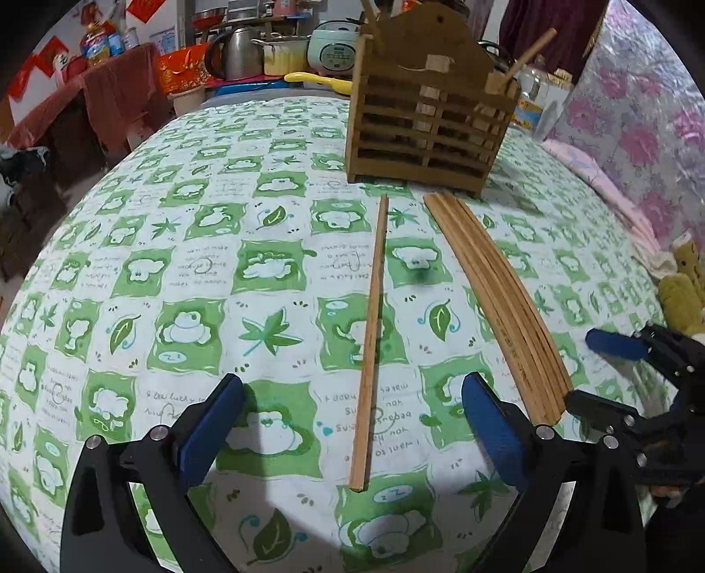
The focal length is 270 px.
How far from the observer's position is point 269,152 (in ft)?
0.839

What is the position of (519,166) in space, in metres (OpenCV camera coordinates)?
(0.283, -0.228, 0.359)

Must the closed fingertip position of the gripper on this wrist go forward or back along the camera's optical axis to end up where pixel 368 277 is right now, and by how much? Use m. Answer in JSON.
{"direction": "forward", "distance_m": 0.032}

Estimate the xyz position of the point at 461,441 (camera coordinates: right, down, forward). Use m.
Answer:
(0.051, 0.067, 0.109)

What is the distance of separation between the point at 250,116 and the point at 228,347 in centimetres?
41.9

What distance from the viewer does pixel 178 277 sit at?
14.3 centimetres

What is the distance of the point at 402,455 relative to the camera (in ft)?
0.339

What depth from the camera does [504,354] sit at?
14.2 centimetres

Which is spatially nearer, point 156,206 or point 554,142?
point 156,206

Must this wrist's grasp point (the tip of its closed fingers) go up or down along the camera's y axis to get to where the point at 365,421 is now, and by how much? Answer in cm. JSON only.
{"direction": "down", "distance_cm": 1.9}

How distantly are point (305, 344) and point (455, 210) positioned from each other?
178mm

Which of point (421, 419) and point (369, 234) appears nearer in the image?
point (421, 419)

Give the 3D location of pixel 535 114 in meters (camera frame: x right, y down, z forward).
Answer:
(0.540, -0.554, 0.528)

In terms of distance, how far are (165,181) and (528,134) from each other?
34.94 inches

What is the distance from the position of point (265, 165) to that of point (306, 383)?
8.62 inches

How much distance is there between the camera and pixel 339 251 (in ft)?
0.564

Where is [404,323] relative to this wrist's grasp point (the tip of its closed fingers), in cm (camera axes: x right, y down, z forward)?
(2.8, -2.2, 1.6)

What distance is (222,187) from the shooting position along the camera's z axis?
0.206 meters

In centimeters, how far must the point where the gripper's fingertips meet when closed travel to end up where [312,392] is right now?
2.4

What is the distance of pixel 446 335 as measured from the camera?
14.6 centimetres

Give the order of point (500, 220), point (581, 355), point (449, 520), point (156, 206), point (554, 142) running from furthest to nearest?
point (554, 142) > point (500, 220) > point (156, 206) > point (581, 355) > point (449, 520)

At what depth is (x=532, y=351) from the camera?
5.67 inches

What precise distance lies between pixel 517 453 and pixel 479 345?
89 mm

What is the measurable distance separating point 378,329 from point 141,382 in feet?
0.423

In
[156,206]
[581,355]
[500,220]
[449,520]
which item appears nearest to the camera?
[449,520]

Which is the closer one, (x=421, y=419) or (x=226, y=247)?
(x=421, y=419)

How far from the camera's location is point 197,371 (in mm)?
112
